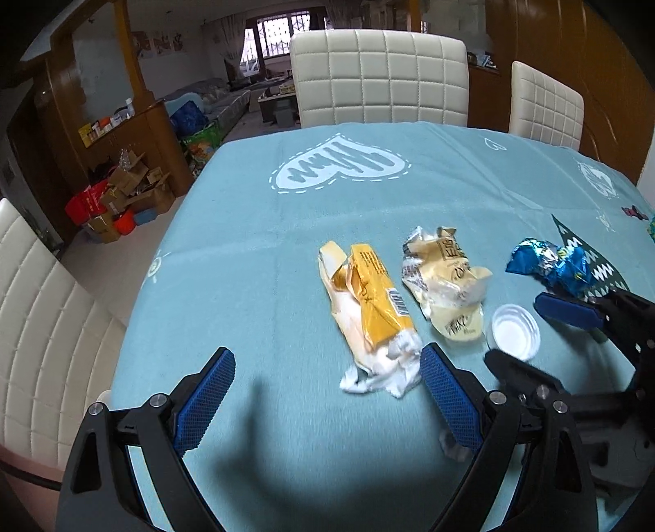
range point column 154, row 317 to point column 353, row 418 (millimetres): 171
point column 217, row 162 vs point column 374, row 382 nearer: point column 374, row 382
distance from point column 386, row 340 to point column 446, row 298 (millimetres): 48
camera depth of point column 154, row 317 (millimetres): 171
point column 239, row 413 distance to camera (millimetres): 124
